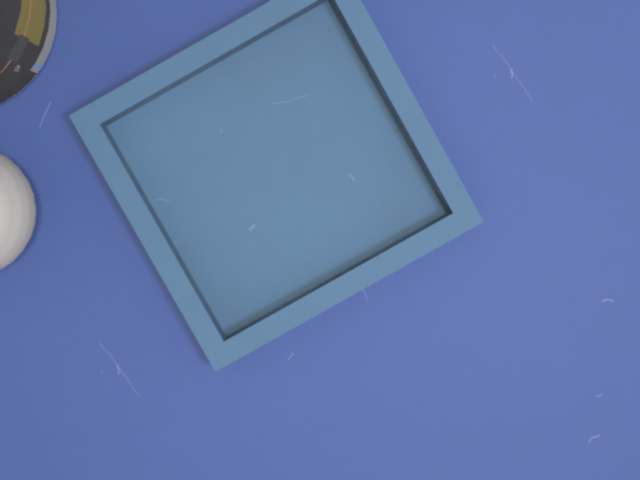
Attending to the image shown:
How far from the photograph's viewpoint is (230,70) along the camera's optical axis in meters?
0.327

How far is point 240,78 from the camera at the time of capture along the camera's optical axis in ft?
1.074

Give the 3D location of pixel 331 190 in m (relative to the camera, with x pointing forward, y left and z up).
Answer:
(0.329, -0.004, 0.017)

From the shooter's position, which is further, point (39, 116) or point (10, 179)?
point (39, 116)

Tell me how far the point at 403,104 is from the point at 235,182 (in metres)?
0.062

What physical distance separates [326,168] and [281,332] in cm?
5.7

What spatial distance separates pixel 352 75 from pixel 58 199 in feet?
0.355

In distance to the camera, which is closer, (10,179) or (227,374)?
(10,179)

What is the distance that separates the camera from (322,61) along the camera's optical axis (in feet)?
1.073

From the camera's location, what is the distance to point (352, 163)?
329 millimetres

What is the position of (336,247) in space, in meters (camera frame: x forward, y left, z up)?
(0.330, -0.006, -0.003)

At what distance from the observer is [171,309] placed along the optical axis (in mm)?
334

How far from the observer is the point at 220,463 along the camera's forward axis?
33.7 cm

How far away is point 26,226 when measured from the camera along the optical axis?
12.10 inches

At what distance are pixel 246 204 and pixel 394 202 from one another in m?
0.050

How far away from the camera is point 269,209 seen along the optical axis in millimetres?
330
